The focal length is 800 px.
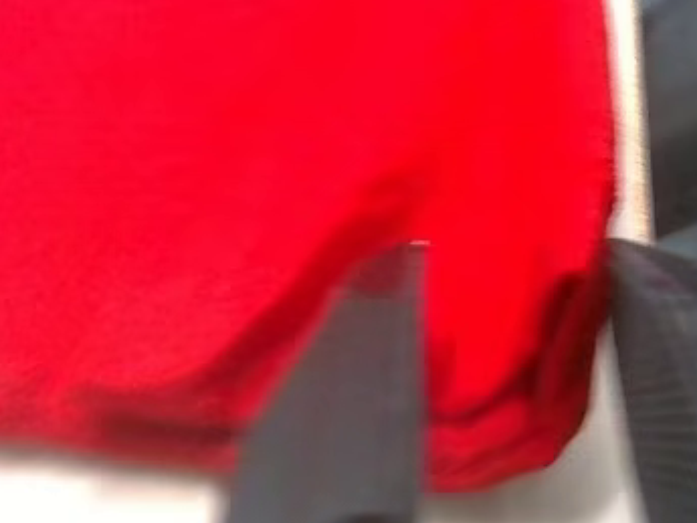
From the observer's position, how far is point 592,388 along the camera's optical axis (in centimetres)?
9.7

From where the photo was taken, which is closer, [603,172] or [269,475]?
[269,475]

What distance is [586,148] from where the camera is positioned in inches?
4.17

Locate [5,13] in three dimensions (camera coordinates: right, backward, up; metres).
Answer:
(-0.061, -0.143, 0.044)

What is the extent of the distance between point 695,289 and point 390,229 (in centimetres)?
4.8

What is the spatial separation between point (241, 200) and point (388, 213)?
2.2cm

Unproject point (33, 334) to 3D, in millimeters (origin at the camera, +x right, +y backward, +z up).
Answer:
(-43, -113, -10)

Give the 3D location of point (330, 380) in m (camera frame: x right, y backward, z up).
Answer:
(-0.002, -0.071, -0.010)

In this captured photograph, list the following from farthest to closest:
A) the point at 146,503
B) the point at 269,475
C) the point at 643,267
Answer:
the point at 146,503
the point at 643,267
the point at 269,475

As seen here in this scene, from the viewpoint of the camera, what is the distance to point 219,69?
0.442ft

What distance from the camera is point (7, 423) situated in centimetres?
10.9

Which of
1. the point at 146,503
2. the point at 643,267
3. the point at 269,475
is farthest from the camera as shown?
the point at 146,503

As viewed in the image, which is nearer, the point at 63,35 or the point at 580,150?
the point at 580,150

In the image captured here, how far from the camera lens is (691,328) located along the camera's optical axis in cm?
7.2

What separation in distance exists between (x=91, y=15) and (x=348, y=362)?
0.098 meters

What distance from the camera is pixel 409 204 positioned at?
0.117m

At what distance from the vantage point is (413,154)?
0.120 m

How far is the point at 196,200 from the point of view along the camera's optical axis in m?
0.122

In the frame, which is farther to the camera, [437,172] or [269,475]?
[437,172]

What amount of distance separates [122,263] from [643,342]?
73 mm

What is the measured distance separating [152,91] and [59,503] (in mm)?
64

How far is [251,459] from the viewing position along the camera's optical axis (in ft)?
0.217

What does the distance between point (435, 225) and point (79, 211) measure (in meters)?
0.053
